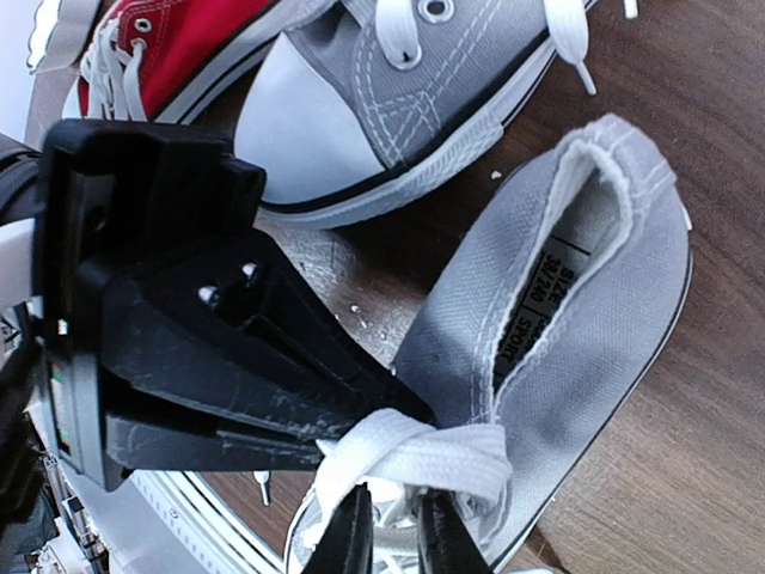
Suppose the red shoe at (160,59) got nudged directly away from the grey sneaker at (375,101). Would it move to the right or left in the image? left
Splitting the picture with one vertical line so the red shoe at (160,59) and the grey sneaker at (375,101) land on different sides, which side gets the grey sneaker at (375,101): left or right? right
At a constant speed, which of the grey sneaker at (375,101) or the red shoe at (160,59) would the camera reach later if heading straight for it? the red shoe
